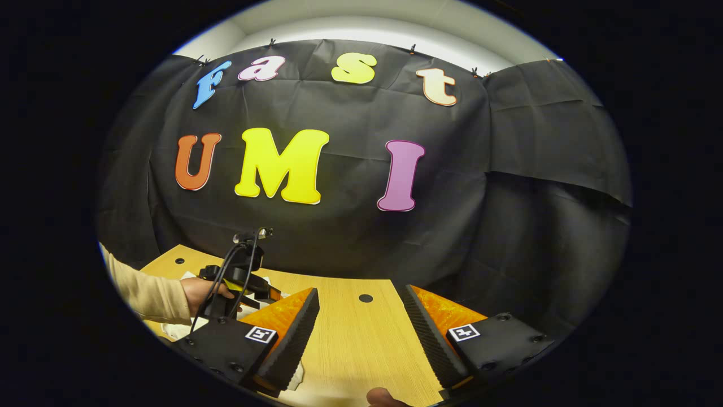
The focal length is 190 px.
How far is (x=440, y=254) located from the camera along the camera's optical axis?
0.78 m

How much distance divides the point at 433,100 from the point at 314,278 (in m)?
1.05

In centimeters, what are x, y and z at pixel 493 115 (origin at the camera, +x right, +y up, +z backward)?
(67.0, 53.4, -61.2)

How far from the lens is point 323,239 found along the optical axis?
0.71m

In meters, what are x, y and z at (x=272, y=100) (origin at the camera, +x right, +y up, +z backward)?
(-0.381, 0.520, -0.571)

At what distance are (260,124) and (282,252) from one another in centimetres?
62.6

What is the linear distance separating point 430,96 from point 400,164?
42.2cm

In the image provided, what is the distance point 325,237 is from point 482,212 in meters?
0.72

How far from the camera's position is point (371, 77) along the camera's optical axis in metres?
0.61

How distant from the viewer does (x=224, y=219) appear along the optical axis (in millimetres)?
620

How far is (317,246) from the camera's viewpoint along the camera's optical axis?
2.352ft

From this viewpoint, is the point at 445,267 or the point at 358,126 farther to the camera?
the point at 445,267

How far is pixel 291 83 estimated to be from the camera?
57.1 centimetres

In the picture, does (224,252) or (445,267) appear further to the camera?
(445,267)

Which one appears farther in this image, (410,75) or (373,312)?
(410,75)

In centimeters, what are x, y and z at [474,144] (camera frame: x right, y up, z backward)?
(52.7, 34.0, -67.9)

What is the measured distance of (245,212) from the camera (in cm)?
63.6

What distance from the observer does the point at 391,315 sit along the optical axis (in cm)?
51.2

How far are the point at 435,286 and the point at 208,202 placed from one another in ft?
3.94

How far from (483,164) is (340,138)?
66.8 cm

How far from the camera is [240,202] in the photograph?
2.047 ft
